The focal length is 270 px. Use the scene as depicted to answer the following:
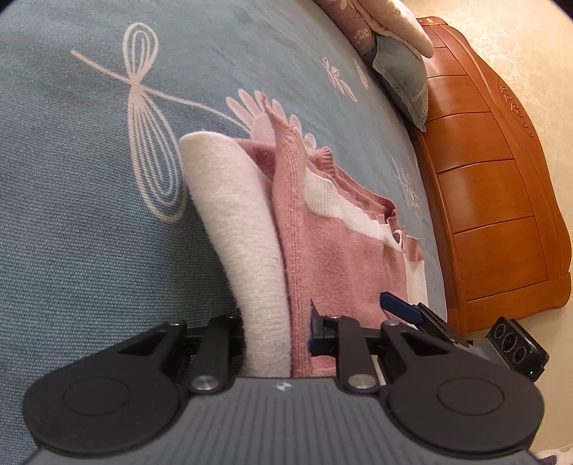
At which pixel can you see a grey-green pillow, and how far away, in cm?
[405,79], 74.6 cm

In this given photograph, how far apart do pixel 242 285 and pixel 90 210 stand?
0.232 feet

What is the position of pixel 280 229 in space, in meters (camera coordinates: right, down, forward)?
(-0.001, -0.005, 0.121)

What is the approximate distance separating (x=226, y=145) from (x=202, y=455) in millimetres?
113

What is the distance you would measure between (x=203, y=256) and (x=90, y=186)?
0.066 meters

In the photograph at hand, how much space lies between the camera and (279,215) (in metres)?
0.124

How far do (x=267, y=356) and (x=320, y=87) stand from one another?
14.01 inches

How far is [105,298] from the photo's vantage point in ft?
0.285

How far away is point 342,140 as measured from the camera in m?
0.336

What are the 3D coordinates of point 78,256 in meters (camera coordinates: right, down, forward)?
(-0.079, 0.006, 0.081)

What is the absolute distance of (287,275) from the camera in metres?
0.112

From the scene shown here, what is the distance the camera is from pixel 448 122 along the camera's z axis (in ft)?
3.007

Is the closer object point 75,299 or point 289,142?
point 75,299

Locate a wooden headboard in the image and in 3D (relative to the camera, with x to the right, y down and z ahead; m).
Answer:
(494, 186), at (0.829, -0.217, 0.786)

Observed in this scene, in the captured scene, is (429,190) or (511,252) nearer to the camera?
(511,252)

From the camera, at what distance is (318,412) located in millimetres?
49

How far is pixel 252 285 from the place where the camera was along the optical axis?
3.95 inches

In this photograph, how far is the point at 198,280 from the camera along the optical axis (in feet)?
0.410

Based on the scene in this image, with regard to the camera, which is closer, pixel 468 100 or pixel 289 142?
pixel 289 142
